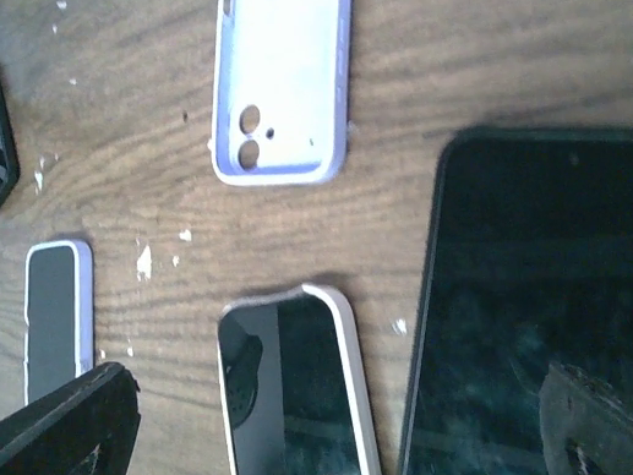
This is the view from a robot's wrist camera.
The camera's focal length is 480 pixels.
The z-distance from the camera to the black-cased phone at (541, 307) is 148 mm.
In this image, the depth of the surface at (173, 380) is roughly 279 mm.
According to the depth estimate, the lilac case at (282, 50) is 227 mm from the camera.
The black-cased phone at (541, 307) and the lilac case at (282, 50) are 162 mm apart.
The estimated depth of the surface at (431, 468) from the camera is 170 mm.
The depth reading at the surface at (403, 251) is 190 mm.
